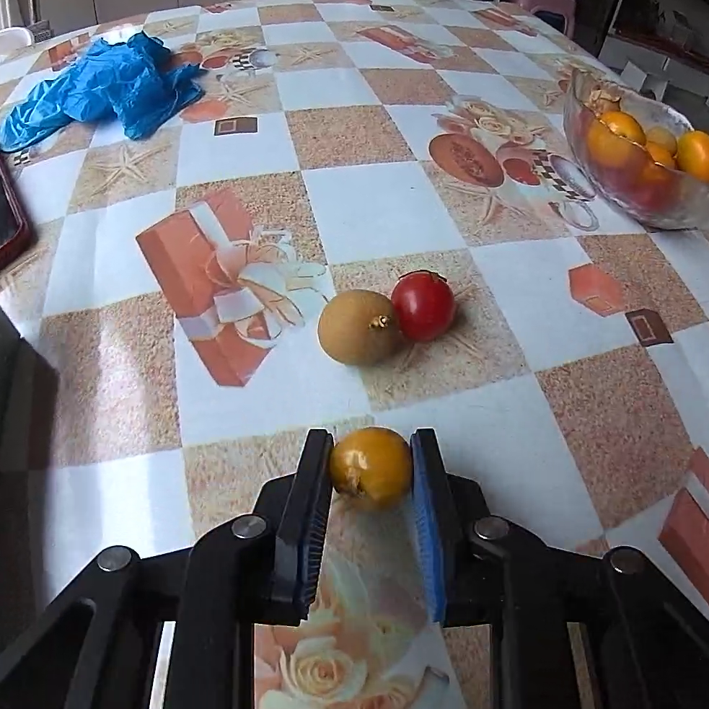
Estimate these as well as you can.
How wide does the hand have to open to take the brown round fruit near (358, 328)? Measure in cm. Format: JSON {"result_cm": 2.6}
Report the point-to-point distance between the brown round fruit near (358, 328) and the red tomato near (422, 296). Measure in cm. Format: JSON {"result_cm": 2.7}
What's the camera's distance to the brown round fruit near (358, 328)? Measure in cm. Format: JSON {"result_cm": 14.0}
